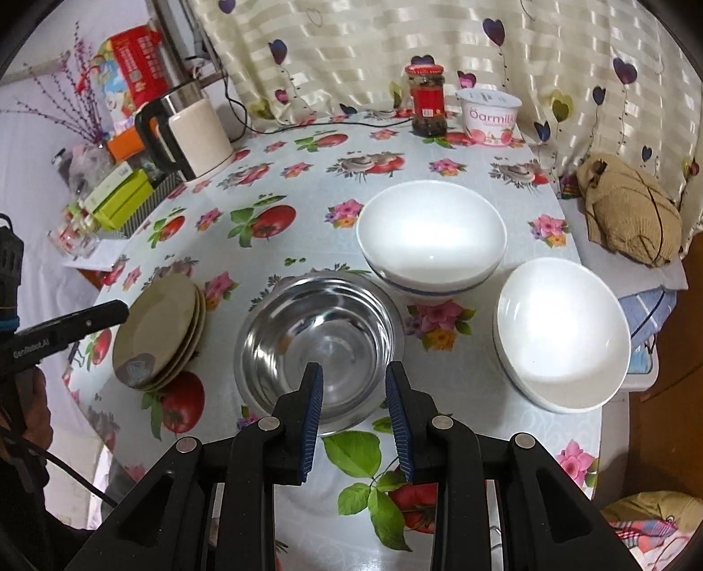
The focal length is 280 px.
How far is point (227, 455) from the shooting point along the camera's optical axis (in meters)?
0.065

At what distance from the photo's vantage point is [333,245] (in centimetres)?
30.0

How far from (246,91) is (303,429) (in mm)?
698

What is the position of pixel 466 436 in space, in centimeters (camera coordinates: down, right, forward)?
(4.3, 3.3, 6.6)

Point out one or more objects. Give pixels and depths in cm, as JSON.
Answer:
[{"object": "desk", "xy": [307, 182], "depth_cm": 39.6}, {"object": "steel bowl", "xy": [318, 344], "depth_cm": 23.0}]

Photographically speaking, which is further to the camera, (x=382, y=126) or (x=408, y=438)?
(x=382, y=126)

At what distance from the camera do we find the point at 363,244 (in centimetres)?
18.9

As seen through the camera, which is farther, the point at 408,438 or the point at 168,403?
the point at 168,403

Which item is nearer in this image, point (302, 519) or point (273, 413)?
point (273, 413)

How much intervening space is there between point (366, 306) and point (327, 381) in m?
0.068

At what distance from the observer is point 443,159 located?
37.2cm

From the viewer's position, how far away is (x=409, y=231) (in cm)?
22.1

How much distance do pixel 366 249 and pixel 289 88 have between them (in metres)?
0.556

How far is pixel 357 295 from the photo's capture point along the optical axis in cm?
21.0

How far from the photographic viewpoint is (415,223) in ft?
0.727

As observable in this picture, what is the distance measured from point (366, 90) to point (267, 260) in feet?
1.513

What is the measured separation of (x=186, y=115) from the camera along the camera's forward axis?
412mm

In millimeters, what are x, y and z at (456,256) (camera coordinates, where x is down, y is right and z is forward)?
(-23, 83, 207)
